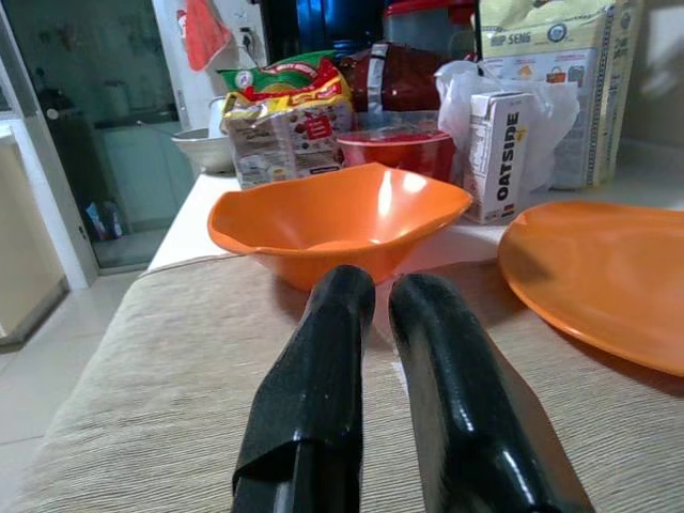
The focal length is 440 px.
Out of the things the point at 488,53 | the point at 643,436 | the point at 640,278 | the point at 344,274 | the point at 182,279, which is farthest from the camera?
the point at 488,53

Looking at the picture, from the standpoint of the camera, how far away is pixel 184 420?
0.213 meters

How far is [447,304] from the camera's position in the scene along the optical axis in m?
0.082

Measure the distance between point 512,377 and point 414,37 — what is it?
1.873ft

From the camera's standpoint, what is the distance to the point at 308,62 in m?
0.552

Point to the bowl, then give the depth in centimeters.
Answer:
(332, 220), 40.3 centimeters

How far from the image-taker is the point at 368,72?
0.513 m

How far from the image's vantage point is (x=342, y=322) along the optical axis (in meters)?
0.077

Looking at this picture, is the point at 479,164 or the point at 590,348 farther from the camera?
the point at 479,164

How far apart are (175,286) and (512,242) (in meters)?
0.270

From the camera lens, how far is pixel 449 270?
13.08 inches

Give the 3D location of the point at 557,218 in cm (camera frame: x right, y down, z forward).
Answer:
(18.1, -3.2, 37.4)

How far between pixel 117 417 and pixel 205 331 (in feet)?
0.257

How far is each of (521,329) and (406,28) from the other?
0.449 metres

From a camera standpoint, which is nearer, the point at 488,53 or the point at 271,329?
the point at 271,329

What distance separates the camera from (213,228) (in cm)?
31.1

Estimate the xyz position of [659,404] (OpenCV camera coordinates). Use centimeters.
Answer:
(14.2, 6.7, 19.6)

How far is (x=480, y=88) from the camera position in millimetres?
390
